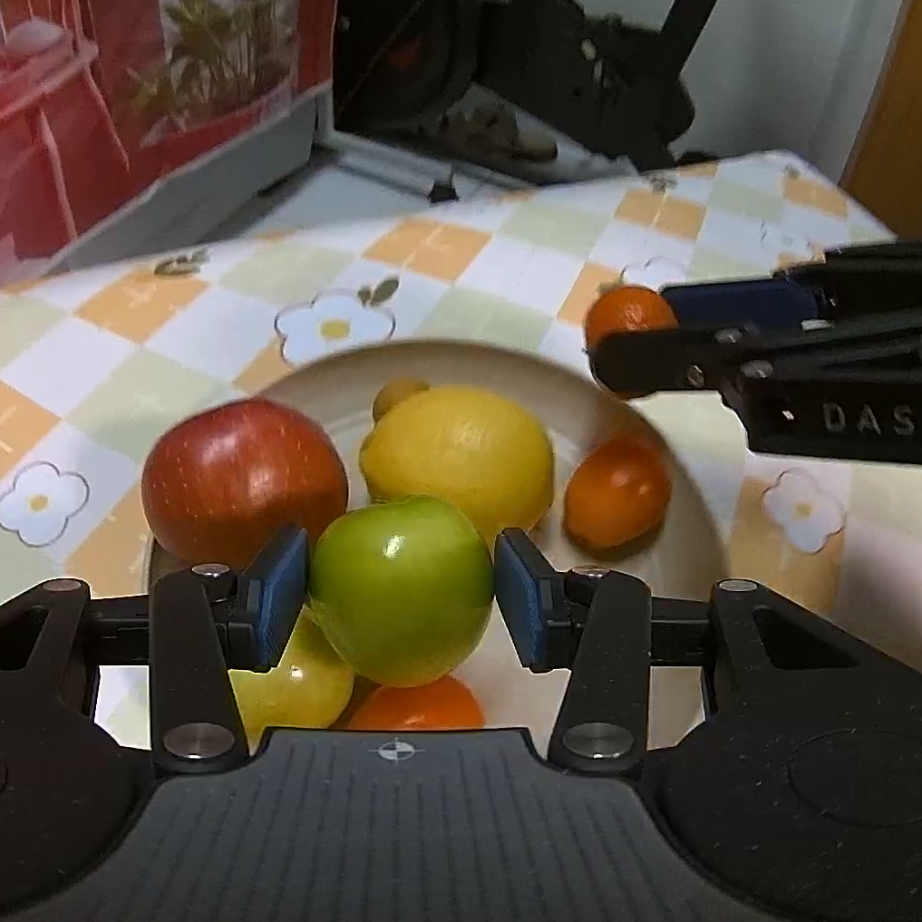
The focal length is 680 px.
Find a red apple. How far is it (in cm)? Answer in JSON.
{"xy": [245, 480], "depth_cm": 18.7}
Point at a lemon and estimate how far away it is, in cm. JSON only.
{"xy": [458, 462], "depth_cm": 20.8}
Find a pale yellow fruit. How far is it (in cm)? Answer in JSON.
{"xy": [292, 684], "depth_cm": 16.4}
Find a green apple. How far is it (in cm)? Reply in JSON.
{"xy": [403, 589], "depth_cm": 13.9}
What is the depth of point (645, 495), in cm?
22.5
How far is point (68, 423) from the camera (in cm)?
28.0
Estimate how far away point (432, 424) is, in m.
0.21
